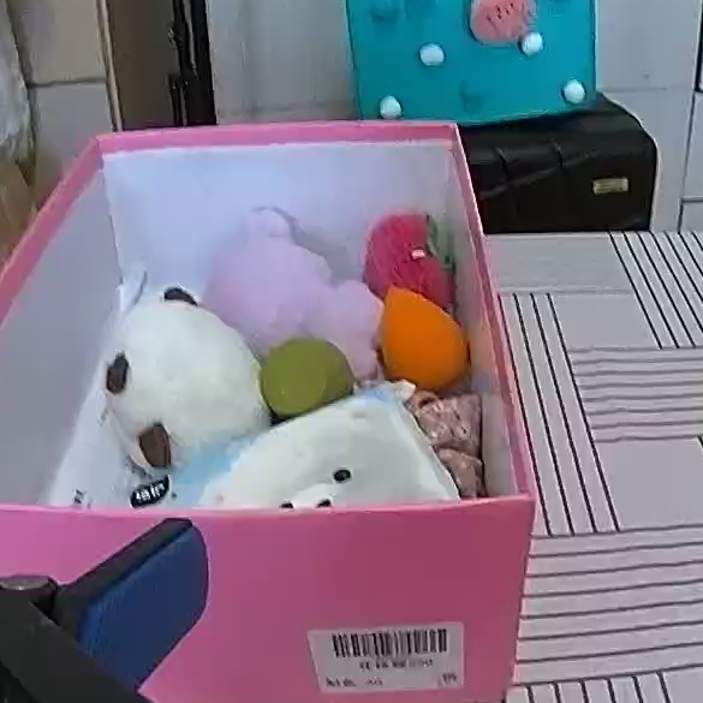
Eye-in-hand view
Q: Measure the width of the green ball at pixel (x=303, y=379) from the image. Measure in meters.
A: 0.040 m
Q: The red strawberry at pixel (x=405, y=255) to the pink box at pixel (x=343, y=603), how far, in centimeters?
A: 24.6 cm
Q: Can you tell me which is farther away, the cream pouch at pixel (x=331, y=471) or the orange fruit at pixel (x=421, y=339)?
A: The orange fruit
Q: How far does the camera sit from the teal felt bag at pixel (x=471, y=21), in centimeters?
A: 98.4 cm
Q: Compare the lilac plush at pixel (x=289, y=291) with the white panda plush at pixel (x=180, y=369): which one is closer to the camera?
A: The white panda plush
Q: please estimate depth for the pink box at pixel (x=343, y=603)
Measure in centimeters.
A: 26.5 cm
